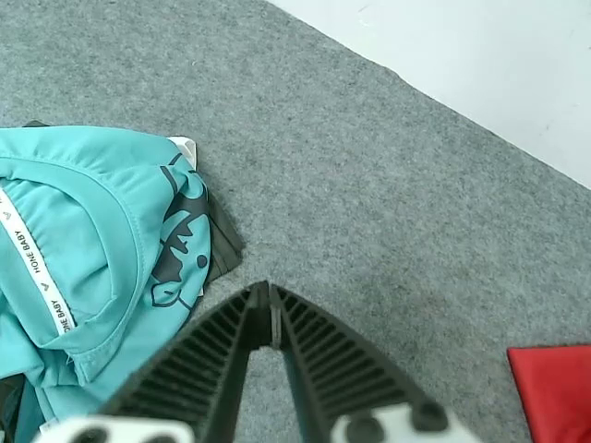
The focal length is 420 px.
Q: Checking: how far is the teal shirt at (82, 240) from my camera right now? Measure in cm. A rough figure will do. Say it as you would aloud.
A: twenty-six centimetres
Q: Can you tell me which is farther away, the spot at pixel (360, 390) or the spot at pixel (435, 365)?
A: the spot at pixel (435, 365)
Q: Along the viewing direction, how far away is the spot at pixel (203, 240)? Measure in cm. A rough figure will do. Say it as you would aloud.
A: thirty-two centimetres
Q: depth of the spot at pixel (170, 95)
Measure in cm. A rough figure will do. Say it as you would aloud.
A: forty centimetres
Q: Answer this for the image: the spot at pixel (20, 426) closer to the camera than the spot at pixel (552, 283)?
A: yep
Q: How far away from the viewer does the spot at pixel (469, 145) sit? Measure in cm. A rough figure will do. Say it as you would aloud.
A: forty-five centimetres
